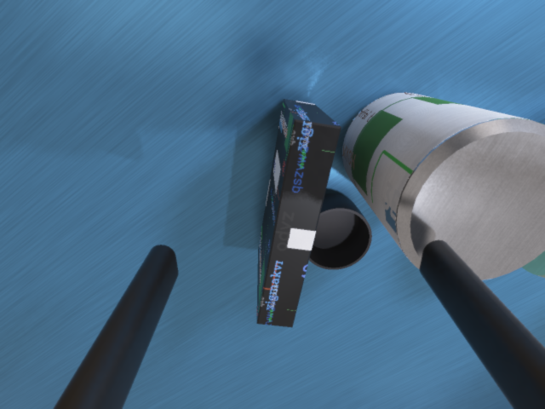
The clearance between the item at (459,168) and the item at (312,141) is 24 mm.
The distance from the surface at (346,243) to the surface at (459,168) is 143 mm.
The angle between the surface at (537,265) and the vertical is 0 degrees.
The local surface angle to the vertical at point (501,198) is 90 degrees.
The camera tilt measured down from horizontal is 66 degrees.
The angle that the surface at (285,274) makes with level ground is 0 degrees.
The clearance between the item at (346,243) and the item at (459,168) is 10 mm.
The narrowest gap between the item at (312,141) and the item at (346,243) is 5 mm.
